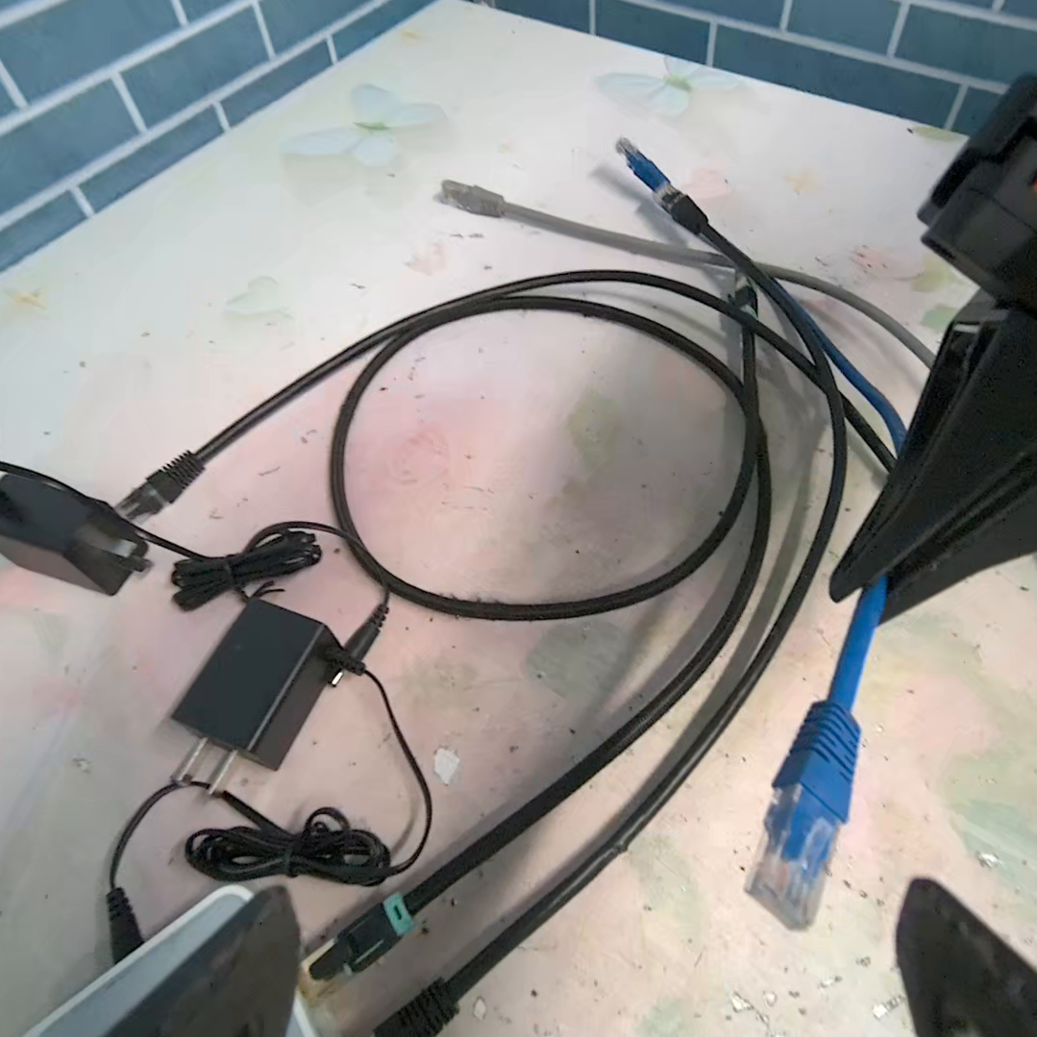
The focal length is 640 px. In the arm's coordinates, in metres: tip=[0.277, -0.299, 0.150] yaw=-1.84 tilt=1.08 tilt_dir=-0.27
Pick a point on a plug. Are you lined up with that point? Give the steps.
Plug: pixel (812, 785)
Spot straight below the gripper: (585, 976)
Error right in the picture: about 0.045 m
Error up in the picture: about 0.023 m
Picture right, in the arm's axes = (cos(yaw), sin(yaw)) = (cos(-1.84), sin(-1.84)) = (-0.266, -0.964)
Picture up, in the arm's axes = (-sin(yaw), cos(yaw)) = (0.964, -0.266)
Move = error right * picture right + error up * picture up = 0.045 * (-0.266, -0.964) + 0.023 * (0.964, -0.266) = (0.010, -0.049) m
New position = tip + move = (0.277, -0.299) + (0.010, -0.049) = (0.287, -0.348) m
Distance to move = sqrt(0.010^2 + (-0.049)^2) = 0.050 m
Lined up (within 0.02 m)? 0.050 >= 0.02, so no
